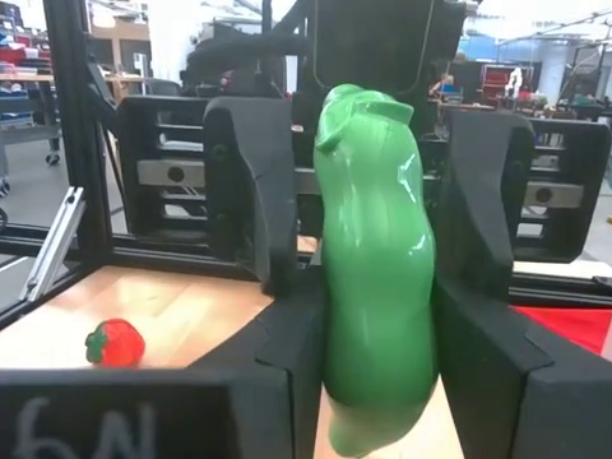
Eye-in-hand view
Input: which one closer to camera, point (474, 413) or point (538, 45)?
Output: point (474, 413)
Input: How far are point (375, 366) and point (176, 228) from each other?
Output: 116 mm
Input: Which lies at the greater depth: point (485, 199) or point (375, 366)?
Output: point (485, 199)
